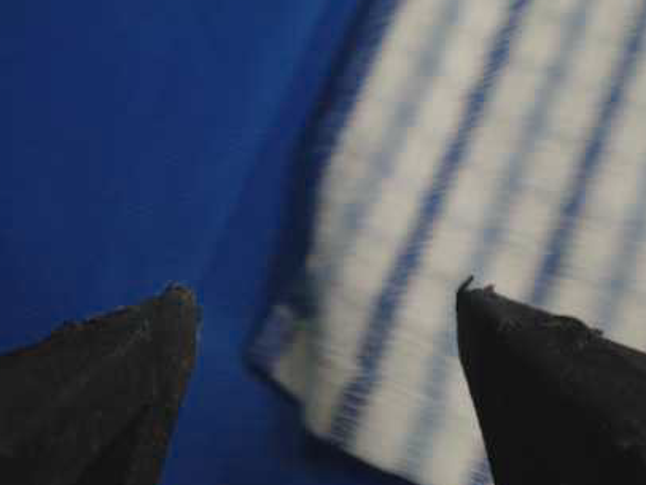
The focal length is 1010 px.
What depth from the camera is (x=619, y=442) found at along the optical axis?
94 mm

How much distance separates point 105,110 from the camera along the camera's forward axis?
0.240 m

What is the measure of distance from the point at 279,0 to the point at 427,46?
38 millimetres

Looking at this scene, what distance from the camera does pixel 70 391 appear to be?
11.0 centimetres

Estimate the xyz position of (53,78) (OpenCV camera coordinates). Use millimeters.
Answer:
(-64, -39, 243)

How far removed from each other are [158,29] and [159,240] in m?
0.054

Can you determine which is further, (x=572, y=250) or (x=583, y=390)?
(x=572, y=250)

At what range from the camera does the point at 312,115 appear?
239 mm

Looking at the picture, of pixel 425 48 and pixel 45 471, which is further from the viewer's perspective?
pixel 425 48

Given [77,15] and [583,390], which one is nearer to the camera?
[583,390]

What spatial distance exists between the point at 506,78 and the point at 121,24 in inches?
3.66

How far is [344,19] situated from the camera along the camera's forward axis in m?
0.245

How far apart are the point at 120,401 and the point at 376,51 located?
0.447ft

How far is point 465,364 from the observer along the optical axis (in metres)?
0.161

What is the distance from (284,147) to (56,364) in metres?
0.125

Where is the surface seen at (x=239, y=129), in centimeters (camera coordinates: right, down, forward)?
(-1.9, -2.6, 23.7)

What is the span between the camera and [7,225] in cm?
23.2

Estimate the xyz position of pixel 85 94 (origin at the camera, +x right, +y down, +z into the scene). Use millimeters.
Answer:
(-56, -35, 241)

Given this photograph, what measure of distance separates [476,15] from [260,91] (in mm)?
54

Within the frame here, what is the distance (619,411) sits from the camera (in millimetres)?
102

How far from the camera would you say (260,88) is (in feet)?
0.788
